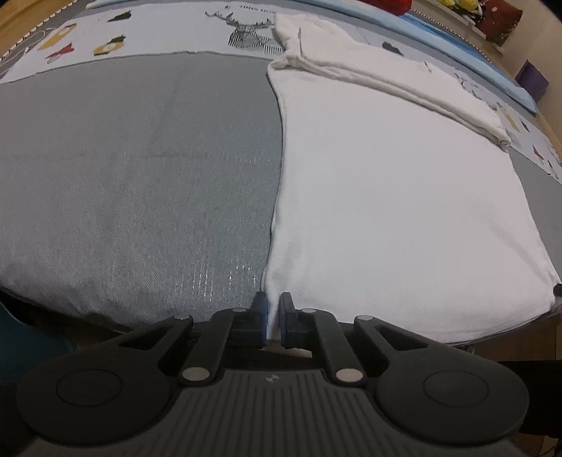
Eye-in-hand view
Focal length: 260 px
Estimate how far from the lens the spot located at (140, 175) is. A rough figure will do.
Around 20cm
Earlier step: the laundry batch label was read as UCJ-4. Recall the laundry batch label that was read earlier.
UCJ-4
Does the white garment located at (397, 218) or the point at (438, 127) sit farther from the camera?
The point at (438, 127)
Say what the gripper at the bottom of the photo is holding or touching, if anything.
It appears to be gripping the near left edge of the white cloth.
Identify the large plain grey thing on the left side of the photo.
It is a grey cloth covering with a patterned border.
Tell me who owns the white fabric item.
Can't tell from the photo.
